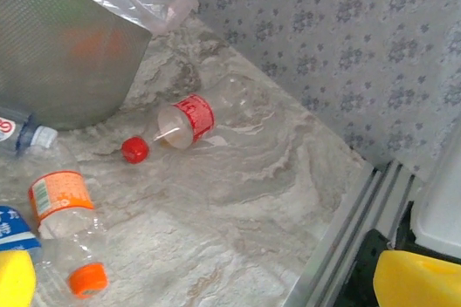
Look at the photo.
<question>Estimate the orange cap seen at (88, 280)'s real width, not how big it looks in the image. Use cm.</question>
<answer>~2.9 centimetres</answer>
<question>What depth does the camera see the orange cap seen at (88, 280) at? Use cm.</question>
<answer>~28.6 centimetres</answer>
